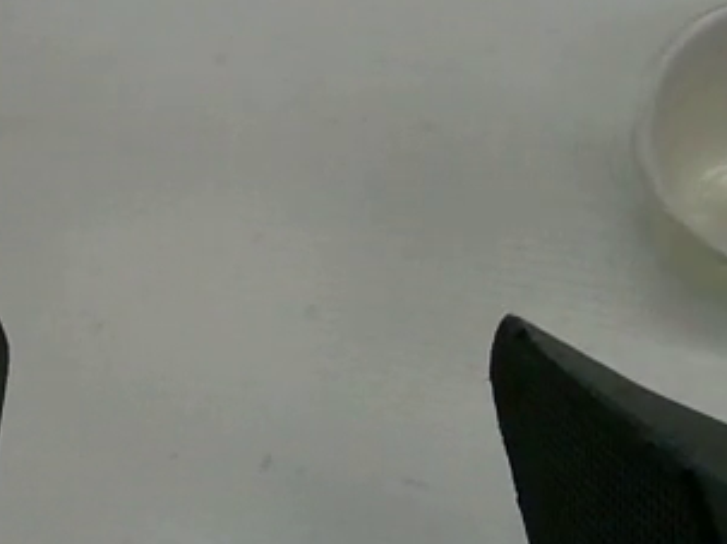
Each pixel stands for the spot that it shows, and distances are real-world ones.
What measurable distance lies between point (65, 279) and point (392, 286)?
0.511 ft

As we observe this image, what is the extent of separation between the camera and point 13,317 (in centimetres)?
43.7

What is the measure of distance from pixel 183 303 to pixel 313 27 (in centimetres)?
13.8

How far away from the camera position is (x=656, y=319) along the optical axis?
1.208 ft

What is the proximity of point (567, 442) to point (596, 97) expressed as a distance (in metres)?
0.294

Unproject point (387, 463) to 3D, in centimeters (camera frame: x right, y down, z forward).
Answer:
(0.8, 7.5, 38.3)

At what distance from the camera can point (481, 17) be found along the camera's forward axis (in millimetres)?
405

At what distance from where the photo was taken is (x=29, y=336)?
43.2 cm

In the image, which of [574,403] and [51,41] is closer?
[574,403]

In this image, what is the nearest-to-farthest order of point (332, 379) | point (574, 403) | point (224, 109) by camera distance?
point (574, 403), point (332, 379), point (224, 109)

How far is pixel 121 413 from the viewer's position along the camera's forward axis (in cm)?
41.4

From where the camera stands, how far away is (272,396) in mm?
399

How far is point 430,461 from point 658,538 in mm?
291

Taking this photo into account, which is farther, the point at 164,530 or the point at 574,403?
the point at 164,530

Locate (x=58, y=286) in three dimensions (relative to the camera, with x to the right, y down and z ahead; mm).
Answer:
(-144, 7, 433)

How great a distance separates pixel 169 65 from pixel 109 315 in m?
0.122

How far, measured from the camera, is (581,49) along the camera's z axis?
392 mm

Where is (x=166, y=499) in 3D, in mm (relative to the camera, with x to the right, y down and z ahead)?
(-84, 97, 402)

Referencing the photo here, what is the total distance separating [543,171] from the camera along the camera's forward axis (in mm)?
388

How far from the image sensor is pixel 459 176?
1.298 feet

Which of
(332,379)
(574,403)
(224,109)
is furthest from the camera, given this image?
(224,109)

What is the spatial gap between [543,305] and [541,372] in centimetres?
25.6
